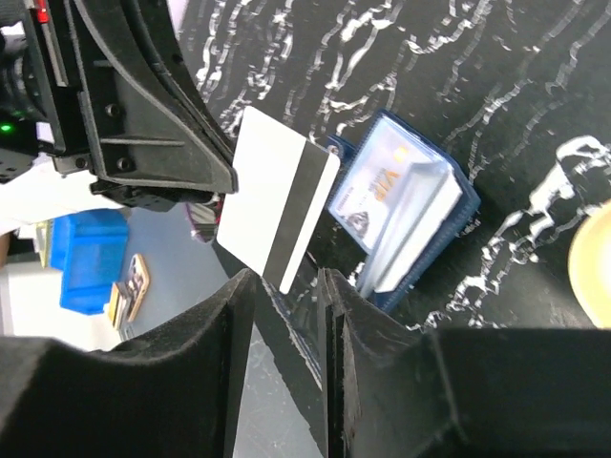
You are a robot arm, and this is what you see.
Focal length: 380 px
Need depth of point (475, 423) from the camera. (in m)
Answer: 0.033
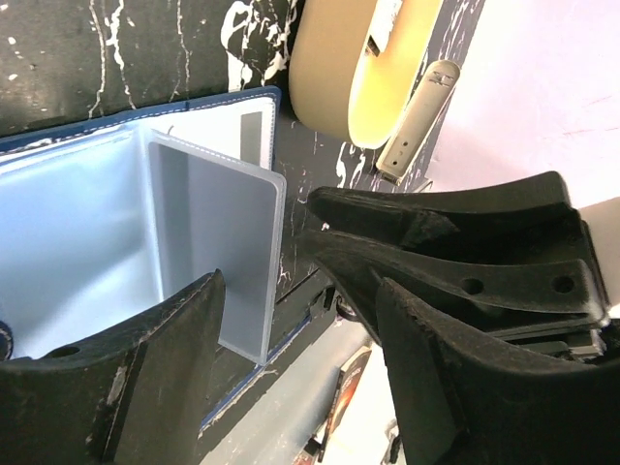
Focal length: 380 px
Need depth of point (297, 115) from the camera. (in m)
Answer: 0.221
